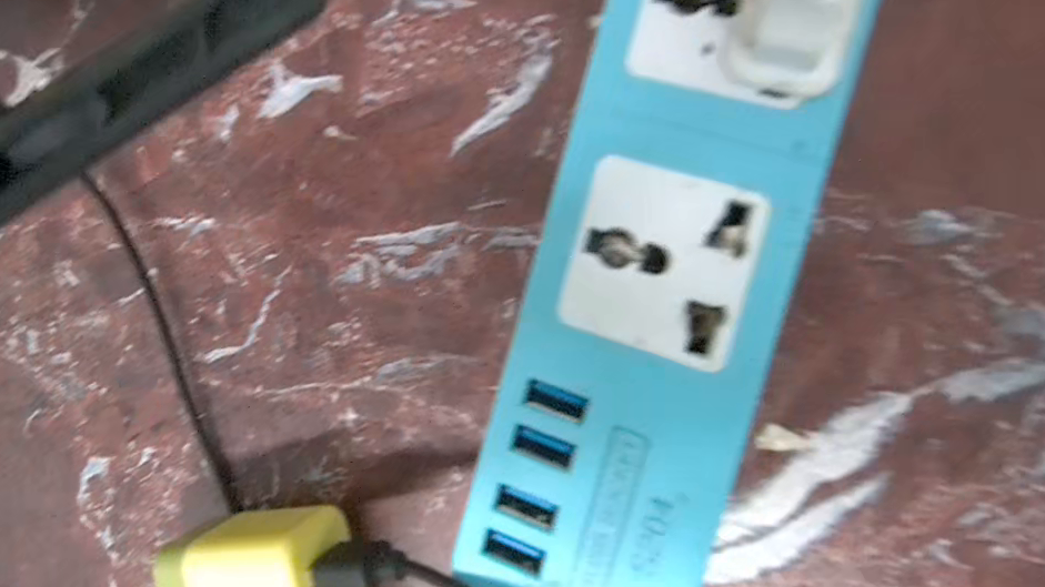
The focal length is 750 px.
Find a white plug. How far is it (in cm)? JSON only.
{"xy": [789, 44], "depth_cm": 13.6}
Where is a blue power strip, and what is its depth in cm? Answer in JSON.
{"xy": [619, 428], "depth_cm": 15.1}
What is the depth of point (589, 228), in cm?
15.5
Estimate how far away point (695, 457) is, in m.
0.147
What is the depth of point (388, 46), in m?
0.202
